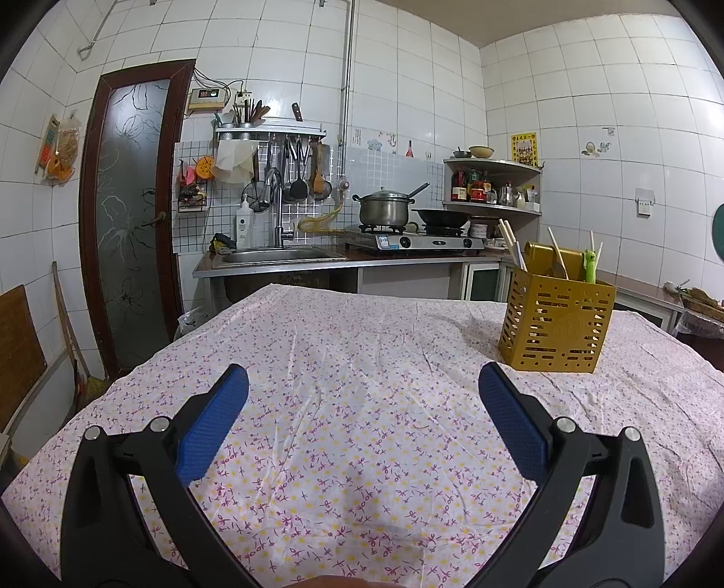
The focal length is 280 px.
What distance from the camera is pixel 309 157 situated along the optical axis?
1.389 meters

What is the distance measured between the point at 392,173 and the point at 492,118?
47.78 inches

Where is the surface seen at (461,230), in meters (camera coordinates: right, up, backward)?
(0.583, 0.343, -1.533)

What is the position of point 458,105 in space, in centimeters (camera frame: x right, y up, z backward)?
(78.6, 149.3, -180.9)

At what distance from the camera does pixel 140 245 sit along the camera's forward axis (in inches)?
44.64

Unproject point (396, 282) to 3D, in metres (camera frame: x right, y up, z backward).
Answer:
(0.154, 0.030, -1.244)

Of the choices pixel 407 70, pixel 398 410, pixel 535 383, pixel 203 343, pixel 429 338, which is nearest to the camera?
pixel 398 410

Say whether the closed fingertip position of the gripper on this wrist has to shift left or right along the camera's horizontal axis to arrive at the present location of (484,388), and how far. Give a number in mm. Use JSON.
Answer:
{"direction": "right", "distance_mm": 49}

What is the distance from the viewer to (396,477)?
0.561ft

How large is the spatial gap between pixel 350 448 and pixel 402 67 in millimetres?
2184

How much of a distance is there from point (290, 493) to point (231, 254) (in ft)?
3.857

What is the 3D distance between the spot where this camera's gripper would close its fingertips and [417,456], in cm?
12.6

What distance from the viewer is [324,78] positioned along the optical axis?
4.373ft

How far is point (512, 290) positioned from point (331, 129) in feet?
4.903

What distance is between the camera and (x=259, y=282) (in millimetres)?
988

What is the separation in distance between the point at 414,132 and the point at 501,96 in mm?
1019

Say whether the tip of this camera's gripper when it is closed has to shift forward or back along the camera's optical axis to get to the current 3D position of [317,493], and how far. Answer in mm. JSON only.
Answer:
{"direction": "forward", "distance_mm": 22}

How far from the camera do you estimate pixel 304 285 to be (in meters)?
1.089

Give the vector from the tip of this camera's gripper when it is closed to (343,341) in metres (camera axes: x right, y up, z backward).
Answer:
(-0.026, -0.040, -0.263)

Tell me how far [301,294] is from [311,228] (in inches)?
38.42

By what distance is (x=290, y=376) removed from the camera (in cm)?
30.1

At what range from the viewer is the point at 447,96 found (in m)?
1.738

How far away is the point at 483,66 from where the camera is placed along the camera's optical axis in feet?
5.908

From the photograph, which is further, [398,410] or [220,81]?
[220,81]

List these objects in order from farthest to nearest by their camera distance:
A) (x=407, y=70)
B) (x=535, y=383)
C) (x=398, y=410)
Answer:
(x=407, y=70) > (x=535, y=383) > (x=398, y=410)

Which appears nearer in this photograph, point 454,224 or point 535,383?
point 535,383

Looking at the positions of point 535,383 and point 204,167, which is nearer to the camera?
point 535,383
